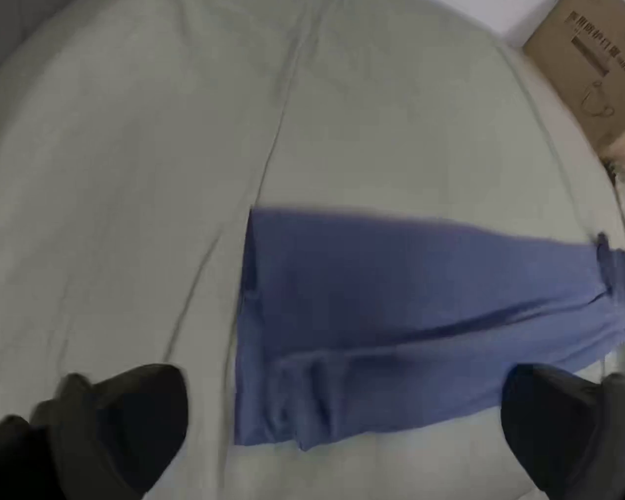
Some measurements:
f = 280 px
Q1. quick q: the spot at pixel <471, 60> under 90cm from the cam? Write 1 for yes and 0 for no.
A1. 1

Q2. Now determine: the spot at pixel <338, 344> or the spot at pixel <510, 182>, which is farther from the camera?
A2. The spot at pixel <510, 182>

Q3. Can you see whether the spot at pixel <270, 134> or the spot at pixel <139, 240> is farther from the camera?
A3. The spot at pixel <270, 134>

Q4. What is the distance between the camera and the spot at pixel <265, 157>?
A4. 22.6cm

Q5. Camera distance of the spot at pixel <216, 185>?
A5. 20.7cm

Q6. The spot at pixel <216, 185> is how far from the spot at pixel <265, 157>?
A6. 4.8cm

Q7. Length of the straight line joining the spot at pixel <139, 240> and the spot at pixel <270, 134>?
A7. 14.2cm

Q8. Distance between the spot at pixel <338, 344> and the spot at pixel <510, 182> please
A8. 31.0cm

